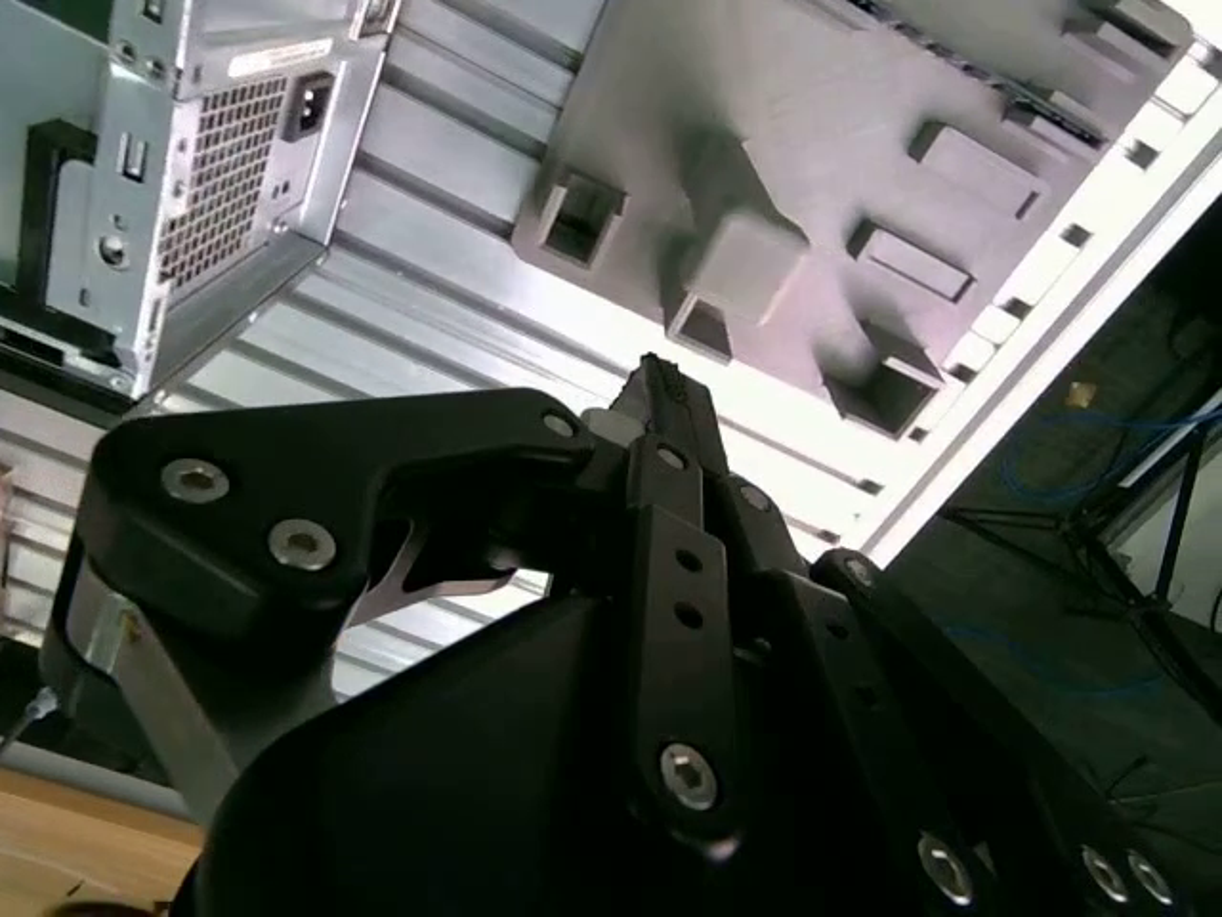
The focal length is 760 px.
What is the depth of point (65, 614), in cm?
8.5
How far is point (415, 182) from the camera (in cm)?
34.6
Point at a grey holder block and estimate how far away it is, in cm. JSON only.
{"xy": [888, 402], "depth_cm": 36.9}
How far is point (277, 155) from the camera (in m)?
0.288
